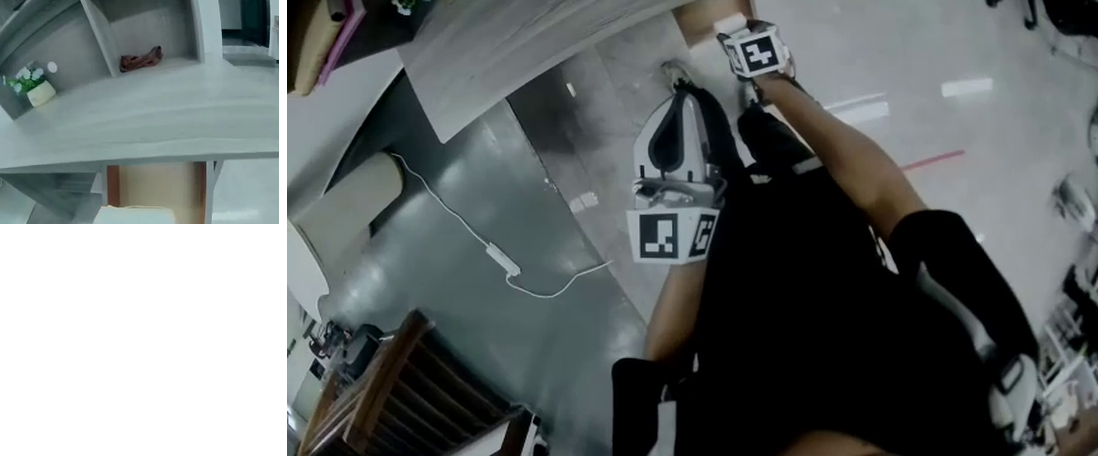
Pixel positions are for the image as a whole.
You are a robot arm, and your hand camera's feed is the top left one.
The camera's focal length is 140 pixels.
[request] Estimate the camera's range to the desk @ 148,132. No need to be exact. Say it as you would aloud.
[reply] Eighteen centimetres
[request] Give me the range from the camera to the spot at 177,143. No need to be exact. Say it as you would aloud.
[reply] Fifteen centimetres
[request] For my depth test, please say which of the spot at 110,148 and the spot at 92,140 is the farther object.
[reply] The spot at 92,140
[request] What depth does the camera see the spot at 159,105 at? No need to be exact. Say it as you would aloud.
[reply] Twenty-two centimetres
[request] From this vantage point, how far off is the spot at 36,124? No need to be exact. Say it as you would aloud.
[reply] Thirty-eight centimetres
